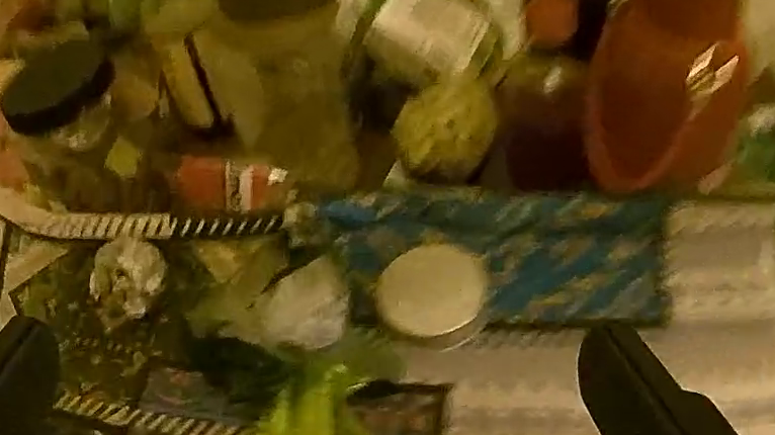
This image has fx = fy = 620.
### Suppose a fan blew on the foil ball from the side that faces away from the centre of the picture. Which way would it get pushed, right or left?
right

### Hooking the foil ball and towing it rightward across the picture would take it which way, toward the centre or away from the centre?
toward the centre

